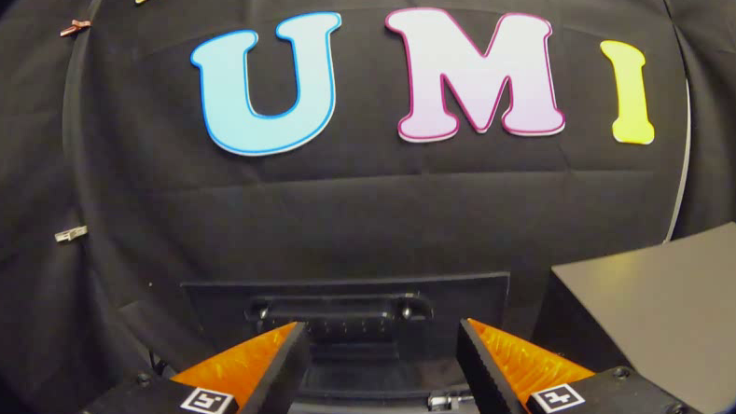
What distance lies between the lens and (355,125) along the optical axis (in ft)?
1.796

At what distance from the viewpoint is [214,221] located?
0.610 metres

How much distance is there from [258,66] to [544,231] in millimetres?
720

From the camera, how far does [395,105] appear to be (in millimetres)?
534

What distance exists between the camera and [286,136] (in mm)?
556

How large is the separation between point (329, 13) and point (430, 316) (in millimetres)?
608

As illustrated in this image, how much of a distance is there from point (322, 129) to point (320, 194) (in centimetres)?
14.3

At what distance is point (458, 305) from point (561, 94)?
1.792ft

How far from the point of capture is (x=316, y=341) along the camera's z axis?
277 mm

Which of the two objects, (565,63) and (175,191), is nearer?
(565,63)

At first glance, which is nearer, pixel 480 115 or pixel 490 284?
pixel 490 284

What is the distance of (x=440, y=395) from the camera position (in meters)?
0.315

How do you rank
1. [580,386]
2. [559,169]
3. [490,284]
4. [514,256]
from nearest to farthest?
[580,386], [490,284], [559,169], [514,256]

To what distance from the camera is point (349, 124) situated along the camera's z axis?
0.547 metres

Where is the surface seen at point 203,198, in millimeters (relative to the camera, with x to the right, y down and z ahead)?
(-357, -22, 596)

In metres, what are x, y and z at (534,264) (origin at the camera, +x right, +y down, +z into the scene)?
(0.380, 0.152, 0.617)

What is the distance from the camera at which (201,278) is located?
26.01 inches
